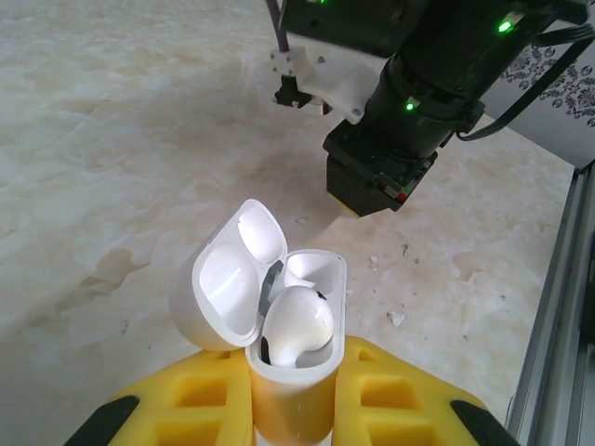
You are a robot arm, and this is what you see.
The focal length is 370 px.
Is it the point at x=178, y=135 or the point at x=441, y=182 that's closer to the camera? Answer: the point at x=178, y=135
Is it the point at x=178, y=111 or the point at x=582, y=206 that's closer to the camera? Answer: the point at x=178, y=111
Is it the point at x=82, y=366 or the point at x=203, y=65 that's closer to the camera? Answer: the point at x=82, y=366
How far does the camera sit from the point at x=195, y=136? Report lengths in centimetres. Roughly is fine. Answer: 37 cm
